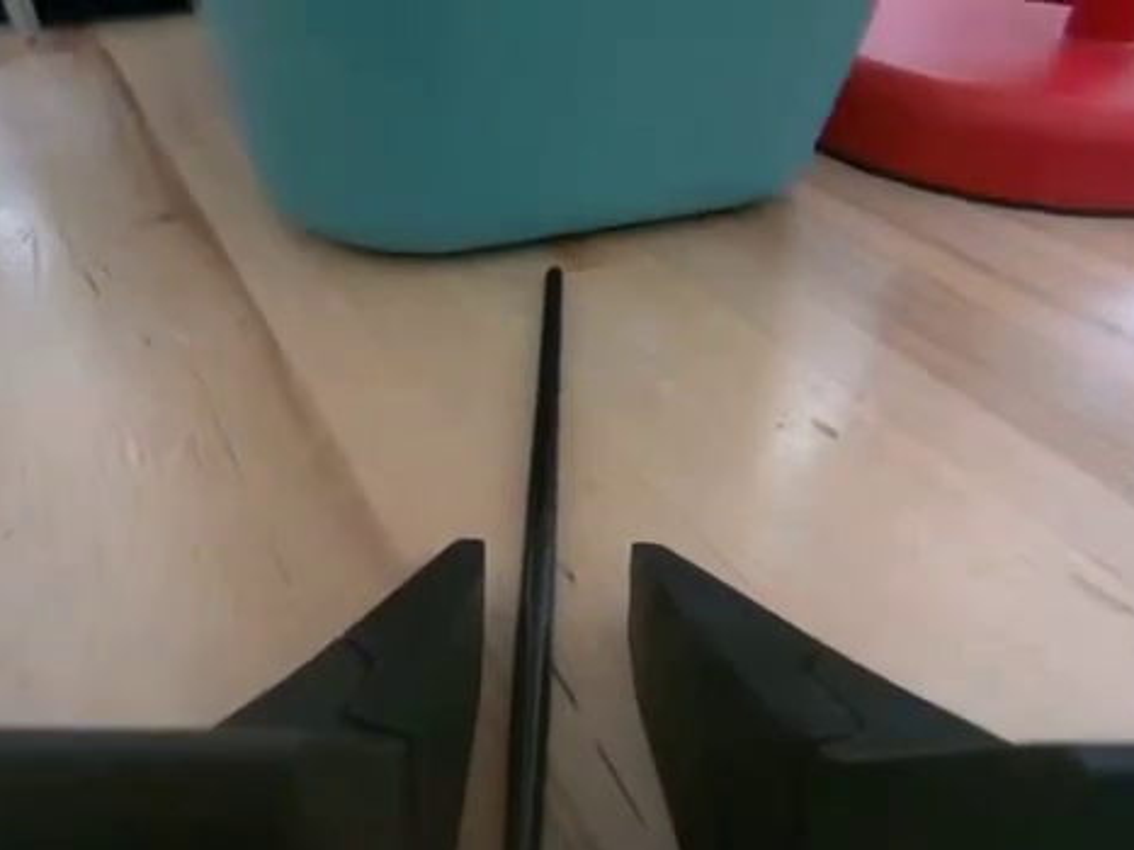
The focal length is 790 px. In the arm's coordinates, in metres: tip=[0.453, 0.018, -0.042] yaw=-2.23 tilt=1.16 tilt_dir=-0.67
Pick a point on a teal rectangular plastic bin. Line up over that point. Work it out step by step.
Teal rectangular plastic bin: at (537, 110)
Going straight down, the gripper lands at: (560, 632)
Error right in the picture ≈ 0.000 m
Error up in the picture ≈ 0.120 m
Picture right, in the arm's axes = (cos(yaw), sin(yaw)) = (cos(-2.23), sin(-2.23)) = (-0.612, -0.790)
Picture up, in the arm's axes = (-sin(yaw), cos(yaw)) = (0.790, -0.612)
Move = error right × picture right + error up × picture up = 0.000 × (-0.612, -0.790) + 0.120 × (0.790, -0.612) = (0.095, -0.073) m
Target = tip + move = (0.453, 0.018) + (0.095, -0.073) = (0.548, -0.055) m
Distance to move = √(0.095² + (-0.073)²) = 0.120 m
Lined up already (within 0.02 m)? 0.120 ≥ 0.02, so no
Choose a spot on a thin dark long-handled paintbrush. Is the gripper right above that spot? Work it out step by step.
Thin dark long-handled paintbrush: at (540, 486)
Going straight down, the gripper lands at: (560, 632)
Error right in the picture ≈ -0.001 m
Error up in the picture ≈ 0.029 m
Picture right, in the arm's axes = (cos(yaw), sin(yaw)) = (cos(-2.23), sin(-2.23)) = (-0.612, -0.790)
Picture up, in the arm's axes = (-sin(yaw), cos(yaw)) = (0.790, -0.612)
Move = error right × picture right + error up × picture up = -0.001 × (-0.612, -0.790) + 0.029 × (0.790, -0.612) = (0.024, -0.017) m
Target = tip + move = (0.453, 0.018) + (0.024, -0.017) = (0.477, 0.001) m
Distance to move = √(0.024² + (-0.017)²) = 0.029 m
Lined up (within 0.02 m)? 0.029 ≥ 0.02, so no
